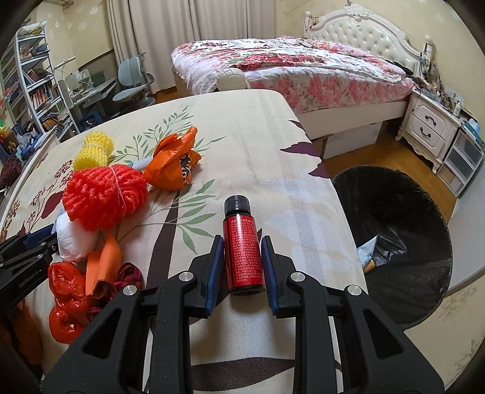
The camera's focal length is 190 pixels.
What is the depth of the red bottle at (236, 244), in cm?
11.7
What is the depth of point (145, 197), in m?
0.151
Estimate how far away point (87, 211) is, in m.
0.102
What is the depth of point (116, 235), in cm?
14.0
